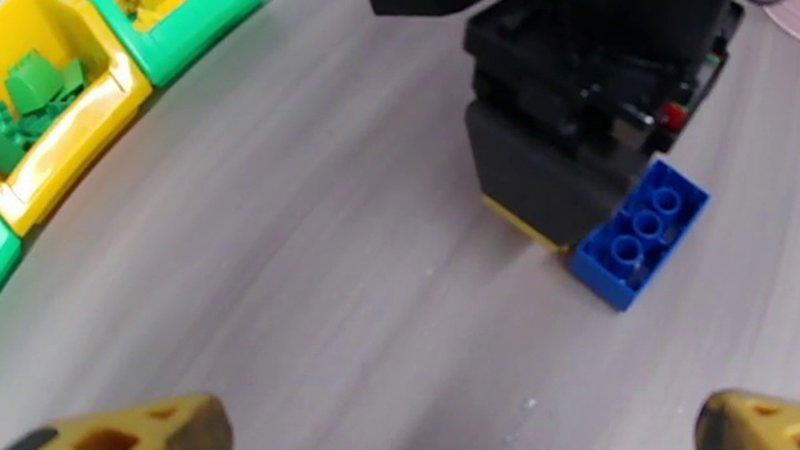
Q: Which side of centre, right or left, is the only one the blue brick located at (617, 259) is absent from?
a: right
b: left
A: b
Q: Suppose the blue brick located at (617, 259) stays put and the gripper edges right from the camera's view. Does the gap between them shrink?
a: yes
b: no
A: a
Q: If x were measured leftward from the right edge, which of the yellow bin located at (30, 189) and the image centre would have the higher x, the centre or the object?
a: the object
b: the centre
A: a
